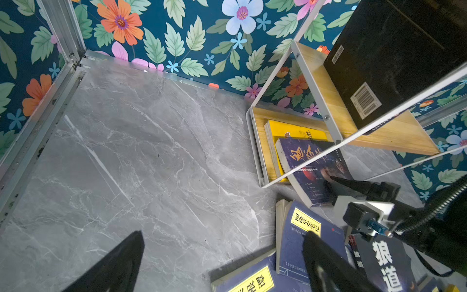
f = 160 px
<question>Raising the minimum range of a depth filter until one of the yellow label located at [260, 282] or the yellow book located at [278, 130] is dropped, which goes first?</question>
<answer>the yellow label</answer>
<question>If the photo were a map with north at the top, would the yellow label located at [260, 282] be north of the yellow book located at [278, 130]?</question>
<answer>no</answer>
